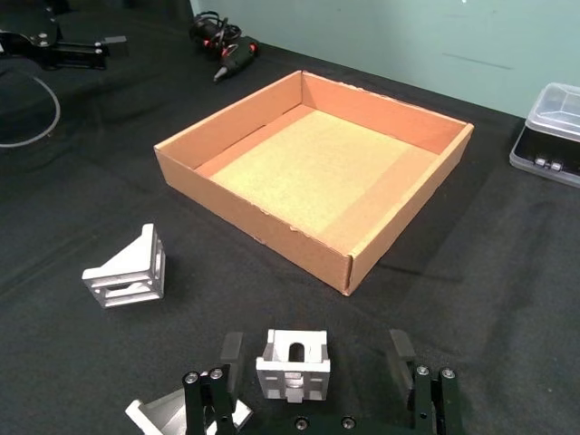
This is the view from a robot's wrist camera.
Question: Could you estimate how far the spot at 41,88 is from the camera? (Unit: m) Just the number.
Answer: 0.47

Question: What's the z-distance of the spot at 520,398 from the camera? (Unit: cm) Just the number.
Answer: 19

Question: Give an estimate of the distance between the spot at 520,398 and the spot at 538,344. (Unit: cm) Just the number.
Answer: 4

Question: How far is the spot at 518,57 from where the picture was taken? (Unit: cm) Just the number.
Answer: 59

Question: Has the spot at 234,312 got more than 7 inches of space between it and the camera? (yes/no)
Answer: Yes

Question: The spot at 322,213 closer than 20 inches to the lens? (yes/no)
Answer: Yes

